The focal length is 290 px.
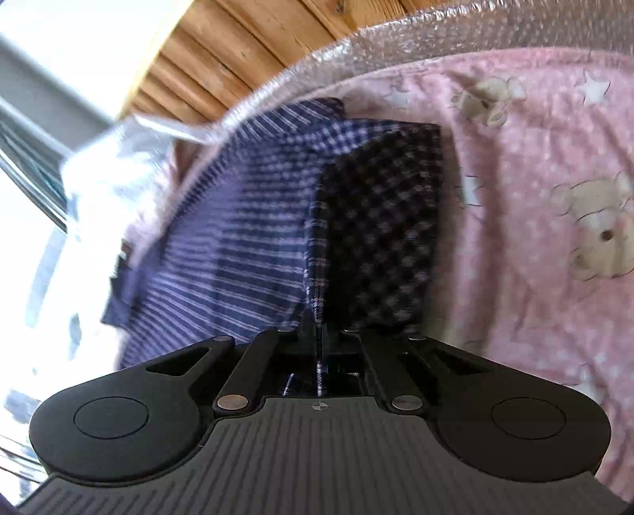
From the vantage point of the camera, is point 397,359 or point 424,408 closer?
point 424,408

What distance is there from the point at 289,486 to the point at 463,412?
0.040m

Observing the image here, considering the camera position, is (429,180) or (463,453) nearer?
(463,453)

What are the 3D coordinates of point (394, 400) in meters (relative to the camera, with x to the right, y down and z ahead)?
(0.016, 0.029, 0.061)

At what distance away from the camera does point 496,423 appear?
49 mm

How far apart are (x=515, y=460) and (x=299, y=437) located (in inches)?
1.70

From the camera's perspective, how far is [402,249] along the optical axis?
0.463 ft

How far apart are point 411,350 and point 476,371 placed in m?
0.022

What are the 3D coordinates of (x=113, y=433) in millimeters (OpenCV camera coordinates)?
(-44, 34, 44)

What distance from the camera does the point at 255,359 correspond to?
81 mm

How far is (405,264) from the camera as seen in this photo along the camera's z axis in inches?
5.49

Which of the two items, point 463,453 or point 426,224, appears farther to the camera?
point 426,224

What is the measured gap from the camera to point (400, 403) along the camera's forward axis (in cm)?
6.0

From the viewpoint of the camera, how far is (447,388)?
64 mm

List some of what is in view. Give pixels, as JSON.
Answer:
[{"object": "bed", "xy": [534, 237]}]

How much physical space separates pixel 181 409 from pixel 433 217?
0.140 meters

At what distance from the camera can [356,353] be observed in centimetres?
9.3

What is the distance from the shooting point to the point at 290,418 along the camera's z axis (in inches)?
2.20
